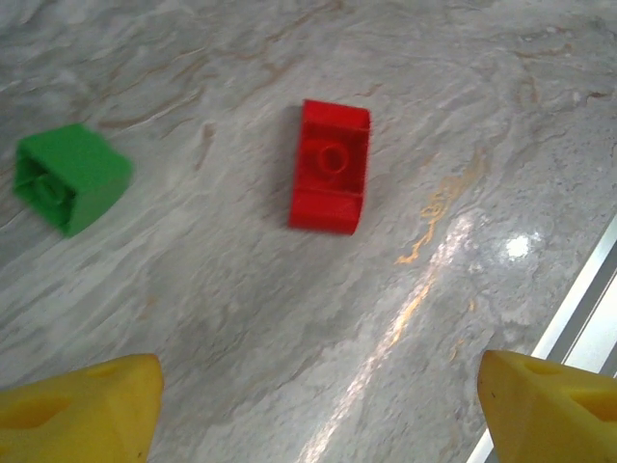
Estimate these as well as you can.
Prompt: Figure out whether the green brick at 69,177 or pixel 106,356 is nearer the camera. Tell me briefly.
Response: The green brick at 69,177 is closest.

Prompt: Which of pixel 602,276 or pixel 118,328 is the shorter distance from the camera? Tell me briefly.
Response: That's pixel 118,328.

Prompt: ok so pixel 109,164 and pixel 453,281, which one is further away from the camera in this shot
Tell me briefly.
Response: The more distant is pixel 453,281.

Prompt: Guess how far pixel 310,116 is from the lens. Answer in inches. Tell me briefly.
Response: The camera is 6.7 inches from pixel 310,116.

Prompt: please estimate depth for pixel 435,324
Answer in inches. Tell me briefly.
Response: Approximately 7.5 inches.

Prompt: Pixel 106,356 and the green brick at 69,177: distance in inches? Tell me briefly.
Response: About 3.2 inches, straight-line.

